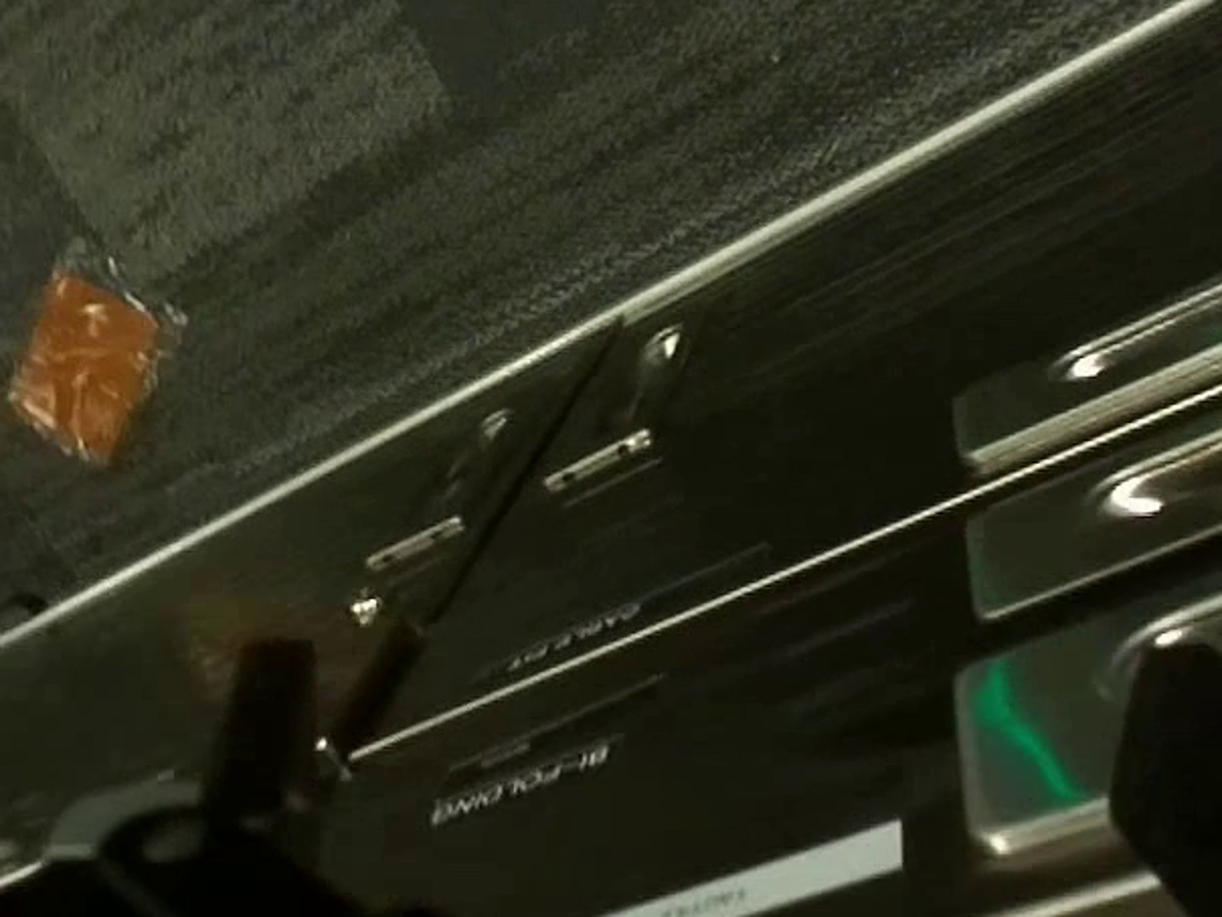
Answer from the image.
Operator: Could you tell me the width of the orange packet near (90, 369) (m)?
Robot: Close to 0.111 m.
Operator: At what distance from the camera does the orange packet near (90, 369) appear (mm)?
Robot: 1179 mm or so.
